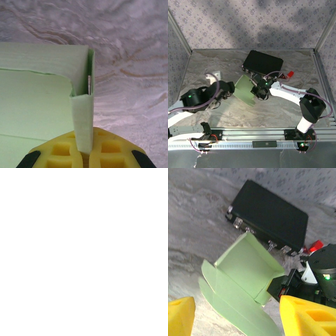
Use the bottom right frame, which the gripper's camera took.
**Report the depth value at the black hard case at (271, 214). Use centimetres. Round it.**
about 50 cm

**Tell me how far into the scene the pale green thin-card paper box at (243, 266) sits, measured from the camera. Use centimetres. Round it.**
about 34 cm

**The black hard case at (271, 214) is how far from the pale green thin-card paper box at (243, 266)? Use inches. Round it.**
about 10 in

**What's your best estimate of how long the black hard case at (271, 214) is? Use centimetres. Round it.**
about 29 cm

